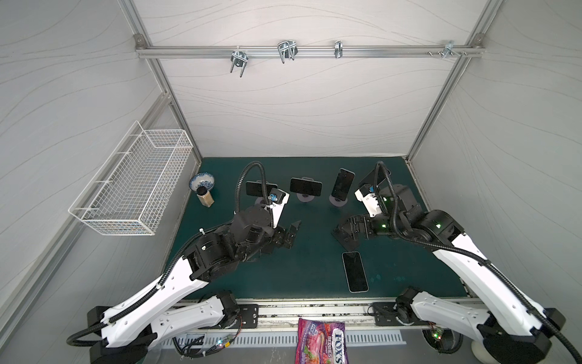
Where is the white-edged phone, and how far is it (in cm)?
(357, 280), 82.4 cm
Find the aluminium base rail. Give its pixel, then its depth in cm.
(241, 314), 75.1 cm
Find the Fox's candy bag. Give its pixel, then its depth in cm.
(318, 342), 68.4 cm
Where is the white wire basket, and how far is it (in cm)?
(129, 191), 69.9 cm
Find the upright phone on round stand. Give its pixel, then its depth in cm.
(344, 180), 96.1 cm
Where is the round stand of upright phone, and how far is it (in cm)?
(334, 201), 106.2 cm
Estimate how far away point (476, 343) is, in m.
0.692
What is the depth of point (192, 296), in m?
0.441
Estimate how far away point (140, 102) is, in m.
0.815
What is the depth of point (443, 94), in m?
0.964
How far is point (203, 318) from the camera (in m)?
0.579
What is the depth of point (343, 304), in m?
0.790
